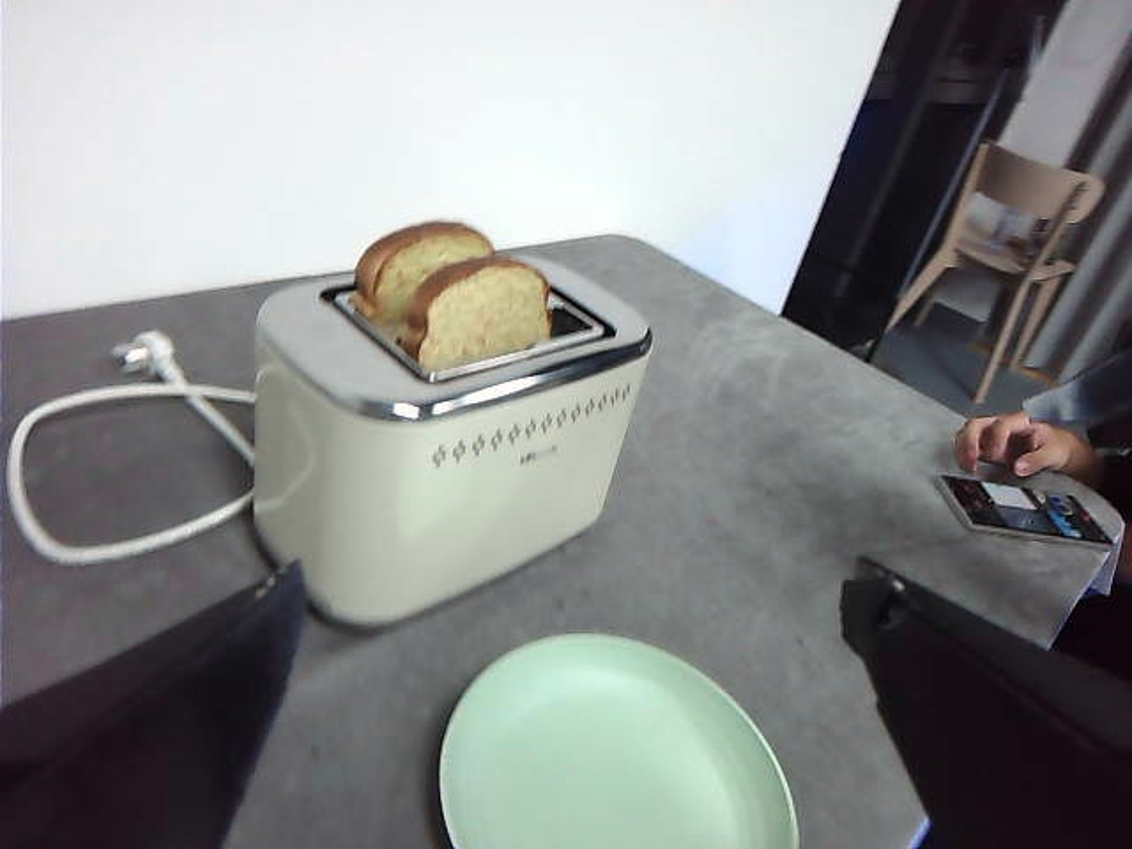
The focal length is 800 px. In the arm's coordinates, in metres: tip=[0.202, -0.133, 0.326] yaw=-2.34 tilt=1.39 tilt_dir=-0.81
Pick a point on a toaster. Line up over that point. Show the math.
Toaster: pixel (411, 485)
Going straight down, the gripper lands: below the picture
Gap right in the picture ≈ -0.058 m
Gap up in the picture ≈ 0.267 m
Picture right, in the arm's axes = (cos(yaw), sin(yaw)) = (cos(-2.34), sin(-2.34)) = (-0.696, -0.718)
Picture up, in the arm's axes = (-sin(yaw), cos(yaw)) = (0.718, -0.696)
Move = gap right × picture right + gap up × picture up = -0.058 × (-0.696, -0.718) + 0.267 × (0.718, -0.696) = (0.232, -0.144) m
Goal = tip + move = (0.202, -0.133) + (0.232, -0.144) = (0.434, -0.277) m
Length of the move = √(0.232² + (-0.144)²) = 0.273 m
Already lined up (within 0.02 m)? 0.273 ≥ 0.02, so no
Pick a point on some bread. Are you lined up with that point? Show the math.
Bread: pixel (478, 308)
Going straight down, the gripper lands: below the picture
Gap right in the picture ≈ -0.038 m
Gap up in the picture ≈ 0.341 m
Picture right, in the arm's axes = (cos(yaw), sin(yaw)) = (cos(-2.34), sin(-2.34)) = (-0.696, -0.718)
Picture up, in the arm's axes = (-sin(yaw), cos(yaw)) = (0.718, -0.696)
Move = gap right × picture right + gap up × picture up = -0.038 × (-0.696, -0.718) + 0.341 × (0.718, -0.696) = (0.271, -0.210) m
Goal = tip + move = (0.202, -0.133) + (0.271, -0.210) = (0.473, -0.343) m
Length of the move = √(0.271² + (-0.210)²) = 0.343 m
Lined up (within 0.02 m)? 0.343 ≥ 0.02, so no
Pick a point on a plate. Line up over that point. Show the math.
Plate: pixel (591, 741)
Going straight down, the gripper lands: below the picture
Gap right in the picture ≈ 0.071 m
Gap up in the picture ≈ 0.212 m
Picture right, in the arm's axes = (cos(yaw), sin(yaw)) = (cos(-2.34), sin(-2.34)) = (-0.696, -0.718)
Picture up, in the arm's axes = (-sin(yaw), cos(yaw)) = (0.718, -0.696)
Move = gap right × picture right + gap up × picture up = 0.071 × (-0.696, -0.718) + 0.212 × (0.718, -0.696) = (0.103, -0.199) m
Goal = tip + move = (0.202, -0.133) + (0.103, -0.199) = (0.305, -0.332) m
Length of the move = √(0.103² + (-0.199)²) = 0.224 m
Already lined up (within 0.02 m)? 0.224 ≥ 0.02, so no
